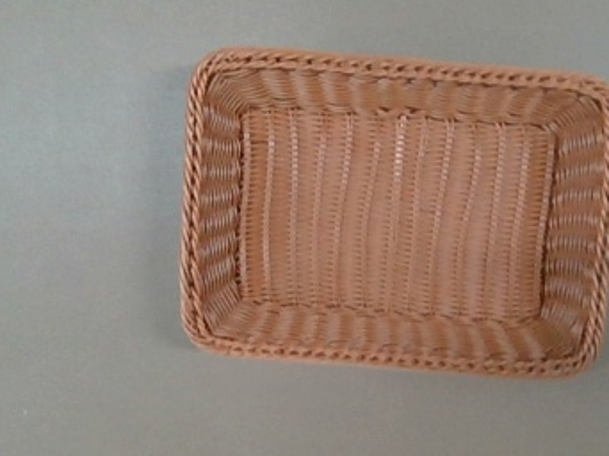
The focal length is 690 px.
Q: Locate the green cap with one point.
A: no green cap visible
Q: Locate the brown basket and estimate the distance from the camera (cm).
A: (x=403, y=360), 56 cm
